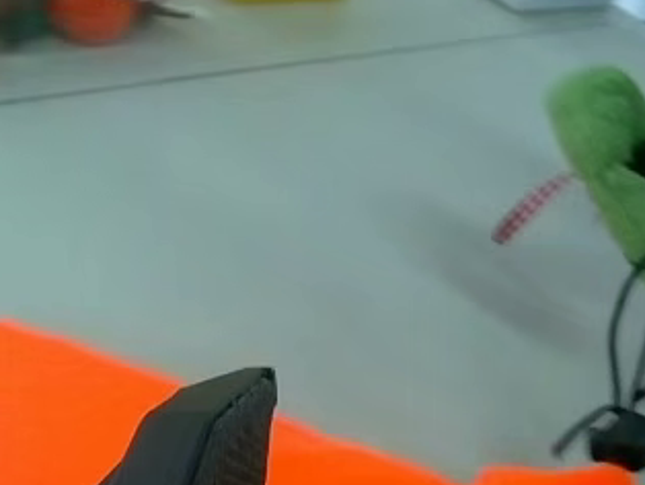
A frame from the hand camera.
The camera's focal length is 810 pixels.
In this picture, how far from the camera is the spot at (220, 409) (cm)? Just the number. 8.4
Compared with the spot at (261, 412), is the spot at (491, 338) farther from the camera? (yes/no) Yes
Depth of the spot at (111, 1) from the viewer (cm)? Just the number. 39.6
